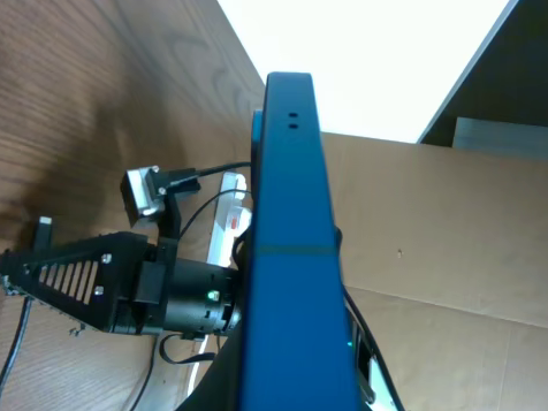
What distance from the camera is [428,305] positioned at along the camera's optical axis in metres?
0.917

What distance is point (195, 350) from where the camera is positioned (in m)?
0.653

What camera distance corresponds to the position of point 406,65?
605 mm

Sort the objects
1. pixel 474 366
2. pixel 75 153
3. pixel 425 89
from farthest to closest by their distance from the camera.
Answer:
pixel 474 366 > pixel 425 89 > pixel 75 153

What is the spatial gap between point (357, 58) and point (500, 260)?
2.025 ft

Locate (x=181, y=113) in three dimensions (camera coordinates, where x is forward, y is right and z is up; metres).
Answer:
(0.470, -0.116, 0.115)

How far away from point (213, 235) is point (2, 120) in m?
0.416

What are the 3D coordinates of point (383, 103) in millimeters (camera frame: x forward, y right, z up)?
(779, 231, 215)

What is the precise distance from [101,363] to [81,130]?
0.246 metres

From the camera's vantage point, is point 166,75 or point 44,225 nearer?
point 44,225

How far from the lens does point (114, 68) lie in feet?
1.116

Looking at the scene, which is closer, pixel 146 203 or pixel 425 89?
pixel 146 203

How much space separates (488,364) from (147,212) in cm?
91.9

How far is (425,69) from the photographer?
609 mm

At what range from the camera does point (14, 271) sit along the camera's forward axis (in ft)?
0.777

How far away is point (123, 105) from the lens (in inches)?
14.22

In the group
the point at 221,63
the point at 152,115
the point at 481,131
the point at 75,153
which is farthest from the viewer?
the point at 481,131

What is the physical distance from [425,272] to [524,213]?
10.64 inches

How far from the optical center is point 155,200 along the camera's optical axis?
29.3cm

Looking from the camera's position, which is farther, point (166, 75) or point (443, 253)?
point (443, 253)

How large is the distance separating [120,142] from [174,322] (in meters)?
0.190

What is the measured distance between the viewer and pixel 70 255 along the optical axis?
0.816 feet

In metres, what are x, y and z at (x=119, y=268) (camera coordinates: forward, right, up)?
(0.249, -0.102, -0.042)
